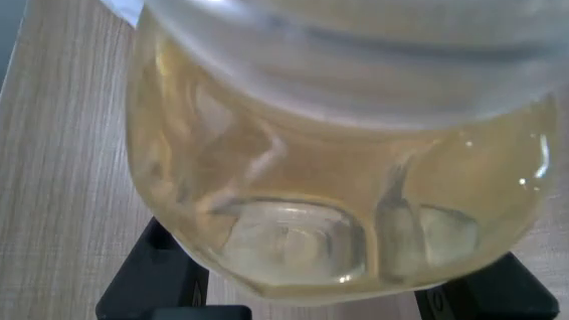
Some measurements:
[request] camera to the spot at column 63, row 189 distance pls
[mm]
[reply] 199 mm
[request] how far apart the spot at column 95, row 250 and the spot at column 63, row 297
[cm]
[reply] 3.0 cm
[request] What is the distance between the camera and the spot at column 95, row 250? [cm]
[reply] 19.8 cm
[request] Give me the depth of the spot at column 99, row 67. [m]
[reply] 0.237 m
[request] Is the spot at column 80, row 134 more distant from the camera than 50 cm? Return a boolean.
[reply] False
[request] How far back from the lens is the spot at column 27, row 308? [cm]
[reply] 17.0 cm
